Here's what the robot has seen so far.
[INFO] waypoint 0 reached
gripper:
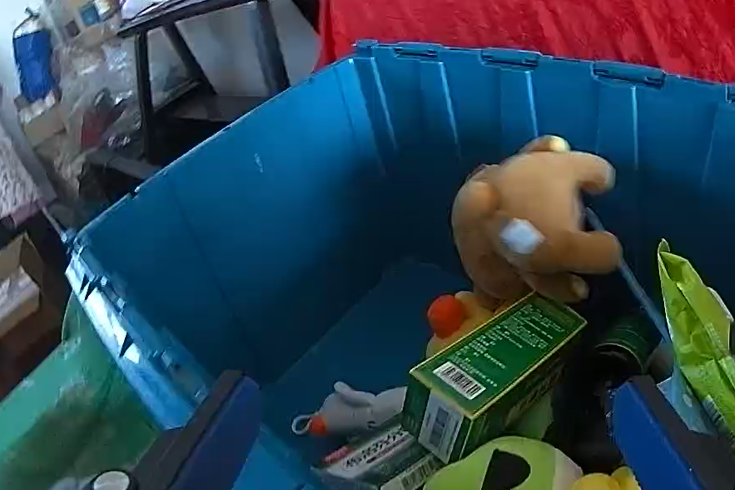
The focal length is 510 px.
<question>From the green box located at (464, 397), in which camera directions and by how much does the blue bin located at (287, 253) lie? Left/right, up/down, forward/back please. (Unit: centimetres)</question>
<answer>18.1 centimetres left, 7.9 centimetres up, 26.1 centimetres forward.</answer>
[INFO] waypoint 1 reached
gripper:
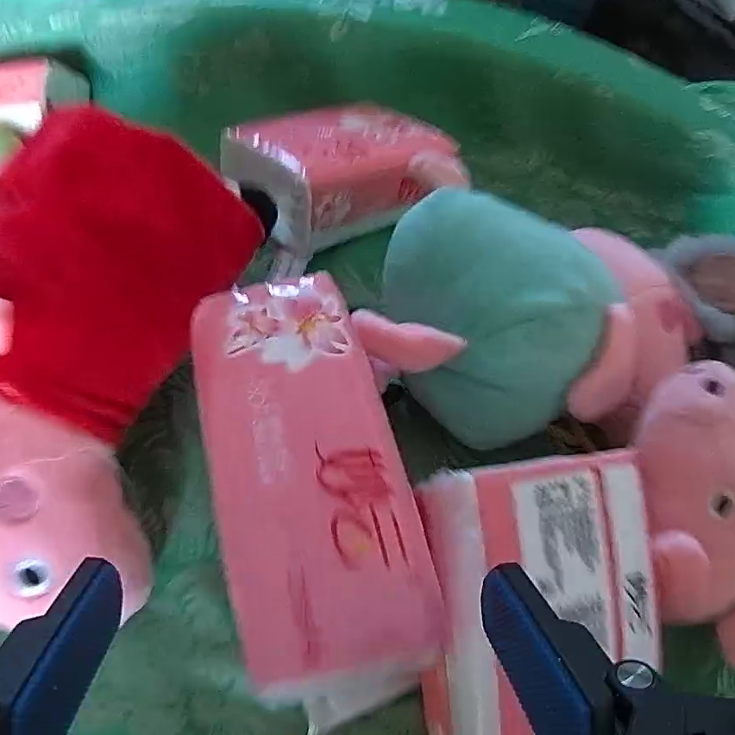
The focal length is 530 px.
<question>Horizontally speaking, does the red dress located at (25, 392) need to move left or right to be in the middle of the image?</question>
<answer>Right.</answer>
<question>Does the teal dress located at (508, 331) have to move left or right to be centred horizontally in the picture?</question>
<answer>Left.</answer>
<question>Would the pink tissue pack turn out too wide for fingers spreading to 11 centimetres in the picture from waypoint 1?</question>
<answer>No.</answer>
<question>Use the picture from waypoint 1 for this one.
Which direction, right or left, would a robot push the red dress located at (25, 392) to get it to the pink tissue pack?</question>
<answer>Right.</answer>
